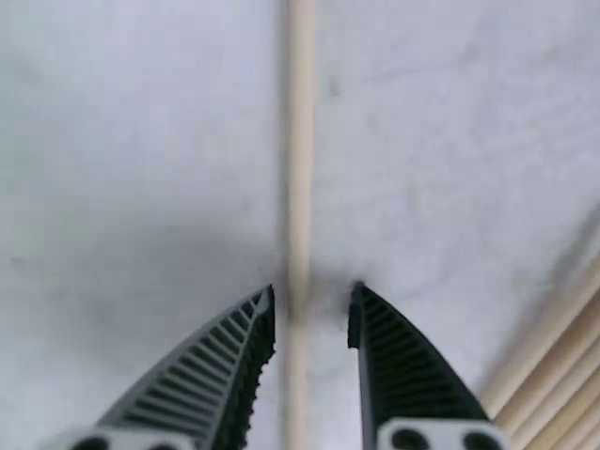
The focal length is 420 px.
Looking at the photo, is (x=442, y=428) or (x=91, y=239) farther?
(x=91, y=239)

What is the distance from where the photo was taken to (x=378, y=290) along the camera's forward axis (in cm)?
13.5

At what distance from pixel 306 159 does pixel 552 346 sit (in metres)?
0.099

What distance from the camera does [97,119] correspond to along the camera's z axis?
120mm

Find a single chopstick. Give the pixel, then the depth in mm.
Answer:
[300,141], 120 mm

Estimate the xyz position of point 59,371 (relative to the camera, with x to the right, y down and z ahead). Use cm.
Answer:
(-8.4, 5.1, 14.9)

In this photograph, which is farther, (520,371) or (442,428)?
(520,371)

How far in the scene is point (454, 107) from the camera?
115mm

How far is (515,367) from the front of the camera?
0.456 feet

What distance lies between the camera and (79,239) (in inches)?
5.21

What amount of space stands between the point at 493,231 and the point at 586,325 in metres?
0.044

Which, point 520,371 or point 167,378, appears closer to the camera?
point 167,378

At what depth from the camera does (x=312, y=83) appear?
11.5cm

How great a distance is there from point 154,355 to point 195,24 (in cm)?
10.5

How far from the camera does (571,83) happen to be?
11.2 centimetres

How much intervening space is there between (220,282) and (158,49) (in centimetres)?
6.9

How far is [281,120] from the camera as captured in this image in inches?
4.66

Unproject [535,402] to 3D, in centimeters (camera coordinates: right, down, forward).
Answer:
(7.9, 5.9, 14.2)
